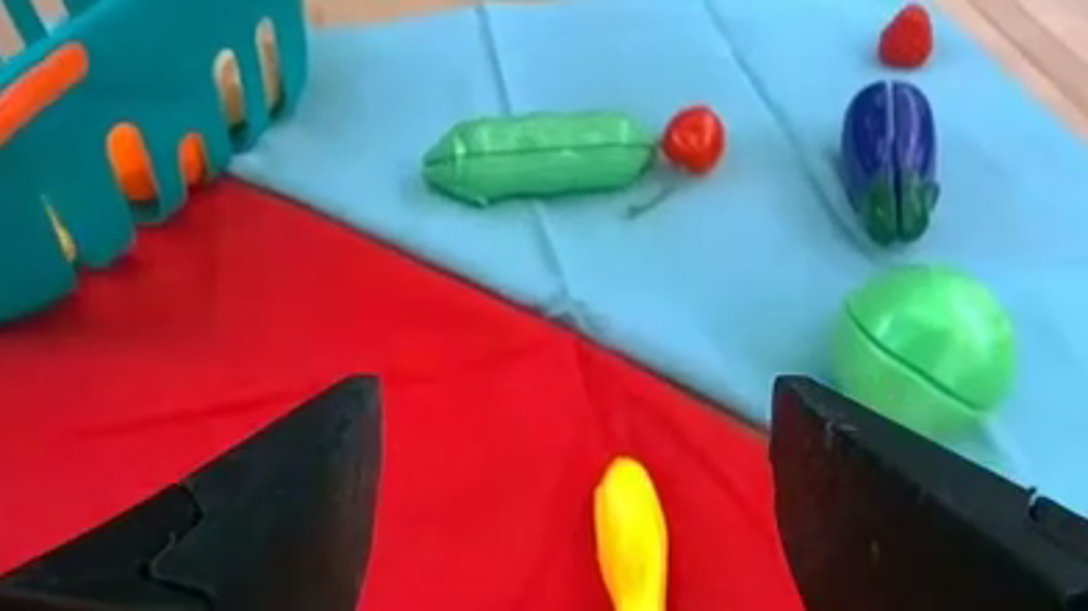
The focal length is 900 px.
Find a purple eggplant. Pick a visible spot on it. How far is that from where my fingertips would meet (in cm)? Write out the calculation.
Where the fingertips would meet: at (580, 416), depth ≈ 11.0 cm
Purple eggplant: at (886, 134), depth ≈ 32.4 cm
Ahead = object depth - fingertip depth = 32.4 - 11.0 = 21.4 cm
Right of the fingertips ≈ 13.1 cm
Down from the fingertips ≈ -6.4 cm
Straight-line distance = √(ahead² + right² + down²) = √(21.4² + 13.1² + (-6.4)²) = 25.9 cm
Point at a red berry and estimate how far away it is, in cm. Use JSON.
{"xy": [906, 43], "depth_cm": 39.6}
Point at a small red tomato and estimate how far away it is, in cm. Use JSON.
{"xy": [695, 129], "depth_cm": 34.7}
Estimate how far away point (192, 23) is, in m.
0.308
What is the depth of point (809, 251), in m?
0.319
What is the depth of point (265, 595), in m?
0.066
